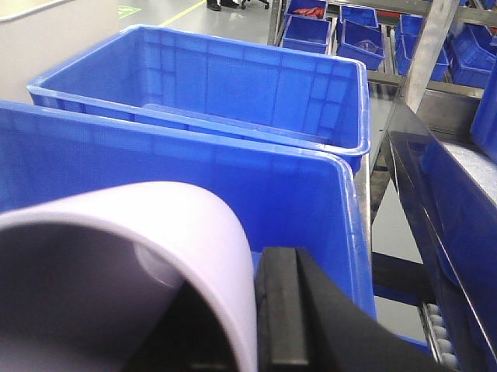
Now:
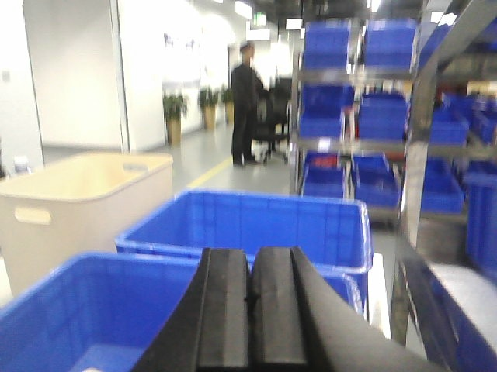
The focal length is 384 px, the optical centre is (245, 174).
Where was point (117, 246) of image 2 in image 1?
[32, 93]
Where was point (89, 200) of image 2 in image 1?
out of view
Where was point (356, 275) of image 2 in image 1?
[350, 157]
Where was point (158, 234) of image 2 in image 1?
[96, 80]
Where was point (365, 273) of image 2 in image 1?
[361, 155]
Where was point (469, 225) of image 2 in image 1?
[483, 100]
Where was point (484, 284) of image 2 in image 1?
[483, 169]
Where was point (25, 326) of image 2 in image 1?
out of view
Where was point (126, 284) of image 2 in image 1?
[44, 146]
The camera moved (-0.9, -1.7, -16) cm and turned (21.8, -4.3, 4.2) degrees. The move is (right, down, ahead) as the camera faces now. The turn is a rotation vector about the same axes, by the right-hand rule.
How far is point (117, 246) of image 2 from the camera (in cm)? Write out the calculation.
Same point in image 1: (32, 93)
Lens distortion: small
Corrected for the turn = (32, 93) rotated by (-21.8, 4.3, -4.2) degrees = (68, 255)
Shift in x = 68 - 117 = -49 px
Pixels from centre = 68 - 245 = -177 px
Depth = (focal length * move right - pixels from centre * move ahead) / shift = (384 * (-0.9) - (-177) * (-16)) / (-49) = (-345.6 - 2832) / (-49) = -3177.6 / (-49) = 64.8 cm
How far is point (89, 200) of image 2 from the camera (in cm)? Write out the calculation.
Same point in image 1: out of view, so can't triangulate
Estimated depth: about 66.3 cm
